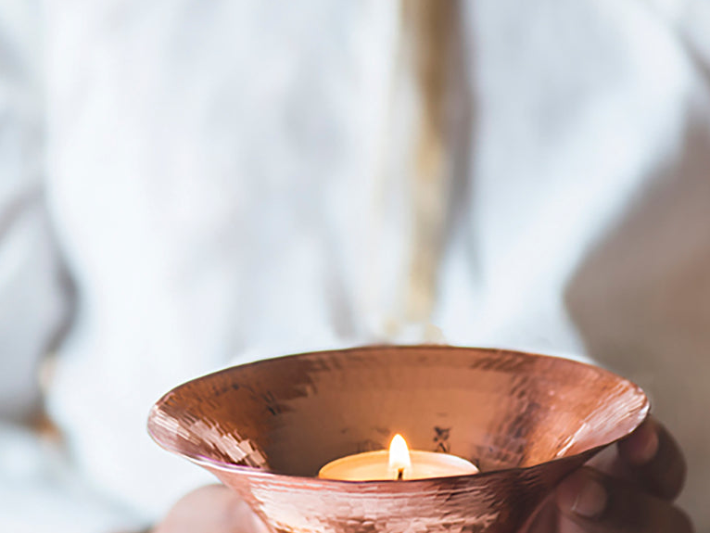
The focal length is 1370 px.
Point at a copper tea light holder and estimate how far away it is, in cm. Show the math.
Location: (363, 416)
Endpoints: (163, 446), (645, 416)
Size in the image = √((645 - 163)² + (446 - 416)²) = 483 px
Real size ≈ 11.9 cm
Depth = focal length · real size / size in the image = 1370 · 11.9 / 483 = 33.8 cm
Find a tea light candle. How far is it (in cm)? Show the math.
Location: (396, 465)
Endpoints: (322, 467), (477, 467)
Size in the image = 477 - 322 = 155 px
Real size ≈ 3.8 cm
Depth = focal length · real size / size in the image = 1370 · 3.8 / 155 = 33.6 cm
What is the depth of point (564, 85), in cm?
50.7
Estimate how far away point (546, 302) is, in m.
0.486
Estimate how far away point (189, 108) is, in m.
0.525
